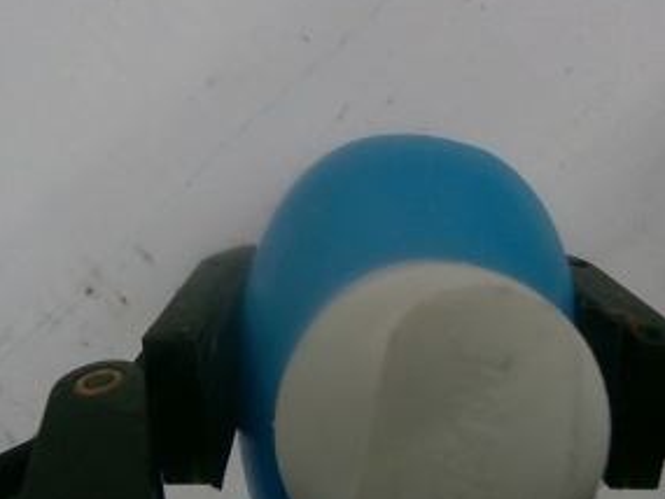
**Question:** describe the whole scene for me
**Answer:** a rounded blue object with a round white end, which looks like a capped bottle, sits between two dark gripper jaws. behind it is a pale surface with small dark specks and a faint bluish line running diagonally. the picture is a bit dim and blurry.

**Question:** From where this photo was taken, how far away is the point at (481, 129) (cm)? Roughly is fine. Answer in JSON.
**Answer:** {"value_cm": 23}

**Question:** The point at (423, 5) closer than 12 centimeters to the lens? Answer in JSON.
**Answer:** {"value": false}

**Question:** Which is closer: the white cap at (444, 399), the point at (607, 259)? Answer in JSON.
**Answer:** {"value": "white cap at (444, 399)"}

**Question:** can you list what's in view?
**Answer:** a blue and white object, dark gripper jaws, a marked white surface

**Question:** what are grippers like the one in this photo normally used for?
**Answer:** they're used for grabbing and holding things so they can be picked up or moved.

